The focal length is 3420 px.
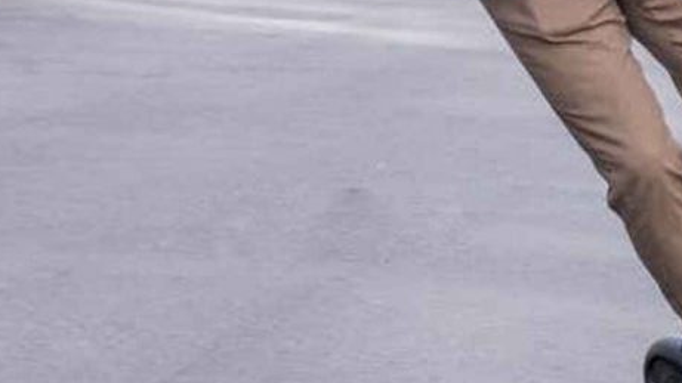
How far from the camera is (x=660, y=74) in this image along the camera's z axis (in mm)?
11537

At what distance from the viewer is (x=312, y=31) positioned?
12817 mm

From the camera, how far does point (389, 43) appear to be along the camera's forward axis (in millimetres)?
12481

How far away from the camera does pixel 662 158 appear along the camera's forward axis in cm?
570
